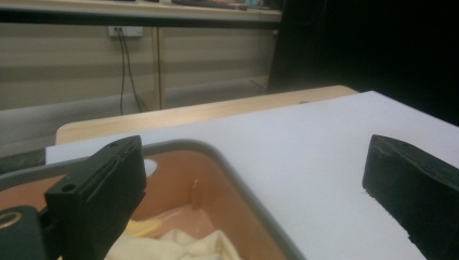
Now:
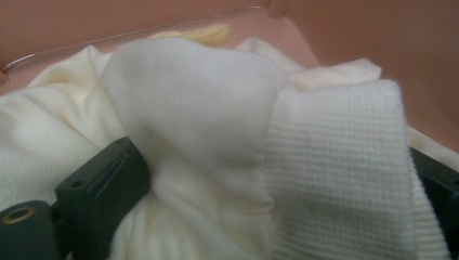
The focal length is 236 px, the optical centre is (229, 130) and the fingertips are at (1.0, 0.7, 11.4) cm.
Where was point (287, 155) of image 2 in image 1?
out of view
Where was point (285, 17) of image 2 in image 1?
[200, 209]
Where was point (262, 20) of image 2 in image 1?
[188, 211]
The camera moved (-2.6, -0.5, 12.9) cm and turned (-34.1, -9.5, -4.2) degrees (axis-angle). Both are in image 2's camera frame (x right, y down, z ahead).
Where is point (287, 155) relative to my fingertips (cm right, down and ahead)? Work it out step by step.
Match in image 1: out of view, so can't triangulate
Depth ≈ 5.5 cm
Right of the camera = (x - centre x) * depth / focal length = (287 - 229) * 5.5 / 236 = 1.4 cm
Down from the camera = (y - centre y) * depth / focal length = (155 - 130) * 5.5 / 236 = 0.6 cm
From the fingertips = (right, down, depth) - fingertips = (1.4, 0.6, 5.5) - (1.0, 0.7, 11.4) = (0.4, -0.1, -5.9) cm
Between the fingers? no
